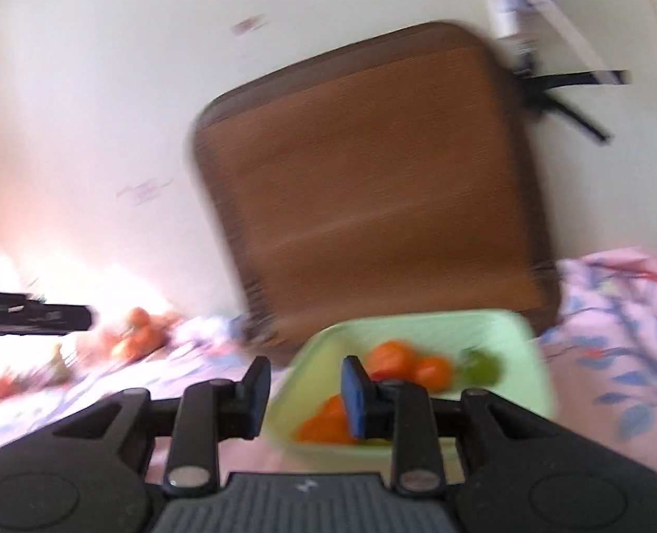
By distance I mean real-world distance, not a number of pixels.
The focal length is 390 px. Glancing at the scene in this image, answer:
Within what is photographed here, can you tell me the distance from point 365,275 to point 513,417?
373 mm

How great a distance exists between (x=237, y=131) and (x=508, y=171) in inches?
12.25

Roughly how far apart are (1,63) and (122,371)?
62.3 centimetres

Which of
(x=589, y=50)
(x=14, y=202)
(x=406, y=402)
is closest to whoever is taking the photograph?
(x=406, y=402)

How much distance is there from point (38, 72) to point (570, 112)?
77.9 cm

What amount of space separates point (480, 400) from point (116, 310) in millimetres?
562

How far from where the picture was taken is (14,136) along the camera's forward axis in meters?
0.50

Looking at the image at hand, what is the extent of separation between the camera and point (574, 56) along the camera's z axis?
346 mm

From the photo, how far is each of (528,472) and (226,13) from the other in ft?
1.69

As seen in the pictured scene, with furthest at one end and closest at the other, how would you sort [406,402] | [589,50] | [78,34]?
[78,34], [589,50], [406,402]

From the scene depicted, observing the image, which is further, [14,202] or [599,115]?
[14,202]

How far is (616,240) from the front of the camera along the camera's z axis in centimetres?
40.0

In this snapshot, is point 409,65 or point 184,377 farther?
point 184,377

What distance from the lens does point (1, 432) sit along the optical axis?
0.981 feet

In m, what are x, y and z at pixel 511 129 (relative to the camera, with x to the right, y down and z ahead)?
(0.199, -0.147, 0.371)

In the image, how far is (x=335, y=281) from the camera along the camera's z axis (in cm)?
45.9

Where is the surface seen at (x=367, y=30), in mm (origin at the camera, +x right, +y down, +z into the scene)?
(48, -268, 384)

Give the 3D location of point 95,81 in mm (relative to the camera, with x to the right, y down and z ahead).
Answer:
(-336, -275, 450)

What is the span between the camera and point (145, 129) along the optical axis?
1.521 ft

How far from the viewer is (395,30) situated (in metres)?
0.38

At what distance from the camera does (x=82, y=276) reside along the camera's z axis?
1.828 ft

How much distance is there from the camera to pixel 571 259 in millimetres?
416
